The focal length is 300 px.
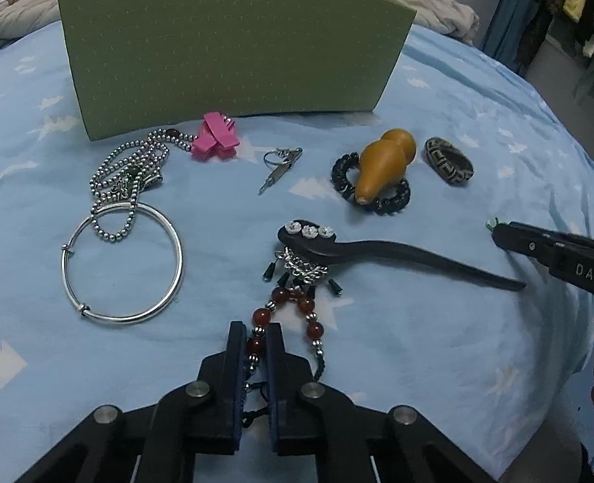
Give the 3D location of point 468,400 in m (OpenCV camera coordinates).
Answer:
(0.091, 0.078, 0.120)

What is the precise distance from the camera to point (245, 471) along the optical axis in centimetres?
8.7

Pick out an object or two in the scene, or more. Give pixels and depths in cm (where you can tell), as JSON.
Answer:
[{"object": "green box", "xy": [232, 49], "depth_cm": 15.7}, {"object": "red bead bracelet", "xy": [293, 316]}]

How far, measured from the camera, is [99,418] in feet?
0.180

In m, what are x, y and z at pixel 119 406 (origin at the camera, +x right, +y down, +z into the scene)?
(-0.067, 0.065, 0.088)

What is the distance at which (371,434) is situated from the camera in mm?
66

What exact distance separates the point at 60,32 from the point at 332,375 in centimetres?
63.2

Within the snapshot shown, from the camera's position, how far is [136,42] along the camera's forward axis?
123 mm

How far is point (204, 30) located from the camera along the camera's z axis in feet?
0.451

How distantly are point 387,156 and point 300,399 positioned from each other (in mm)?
142

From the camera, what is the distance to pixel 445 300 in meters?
0.147

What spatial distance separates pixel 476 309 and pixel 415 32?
2.402 feet

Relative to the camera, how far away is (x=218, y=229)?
0.476ft

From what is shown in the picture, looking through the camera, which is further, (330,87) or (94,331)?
(330,87)

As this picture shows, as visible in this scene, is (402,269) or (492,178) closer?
(402,269)

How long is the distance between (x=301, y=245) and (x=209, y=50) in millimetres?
131

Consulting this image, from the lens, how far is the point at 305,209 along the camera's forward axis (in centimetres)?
16.2

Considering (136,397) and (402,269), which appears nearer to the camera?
(136,397)
